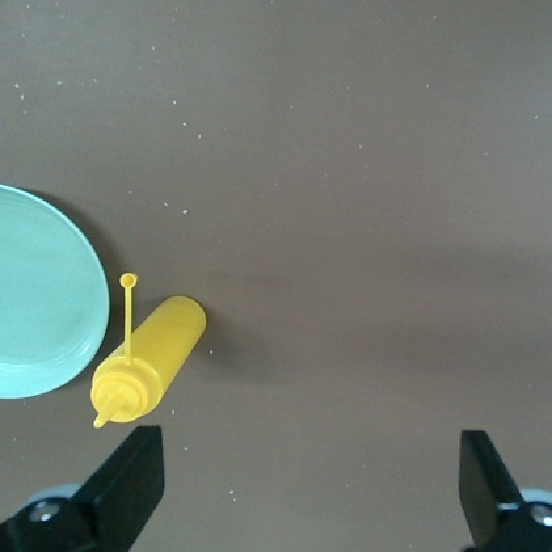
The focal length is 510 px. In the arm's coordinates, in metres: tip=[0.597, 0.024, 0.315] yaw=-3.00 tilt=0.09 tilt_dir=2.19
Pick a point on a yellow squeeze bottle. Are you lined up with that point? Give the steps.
Yellow squeeze bottle: pixel (131, 379)
Spot straight below the gripper: (320, 255)
Offset right in the picture: about -0.123 m
Offset up in the picture: about -0.050 m
Picture right, in the arm's axes = (cos(yaw), sin(yaw)) = (cos(-3.00), sin(-3.00)) = (-0.990, -0.141)
Picture up, in the arm's axes = (-sin(yaw), cos(yaw)) = (0.141, -0.990)
Move = offset right * picture right + offset up * picture up = -0.123 * (-0.990, -0.141) + (-0.050) * (0.141, -0.990) = (0.115, 0.067) m
Goal = tip + move = (0.597, 0.024) + (0.115, 0.067) = (0.712, 0.091) m
Distance to move = sqrt(0.115^2 + 0.067^2) = 0.133 m
Lined up (within 0.02 m)? 0.133 >= 0.02, so no
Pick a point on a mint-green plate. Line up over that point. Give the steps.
Mint-green plate: pixel (19, 299)
Spot straight below the gripper: (320, 255)
Offset right in the picture: about -0.280 m
Offset up in the picture: about -0.034 m
Picture right, in the arm's axes = (cos(yaw), sin(yaw)) = (cos(-3.00), sin(-3.00)) = (-0.990, -0.141)
Picture up, in the arm's axes = (-sin(yaw), cos(yaw)) = (0.141, -0.990)
Move = offset right * picture right + offset up * picture up = -0.280 * (-0.990, -0.141) + (-0.034) * (0.141, -0.990) = (0.272, 0.073) m
Goal = tip + move = (0.597, 0.024) + (0.272, 0.073) = (0.869, 0.097) m
Distance to move = sqrt(0.272^2 + 0.073^2) = 0.282 m
Lined up already (within 0.02 m)? 0.282 >= 0.02, so no
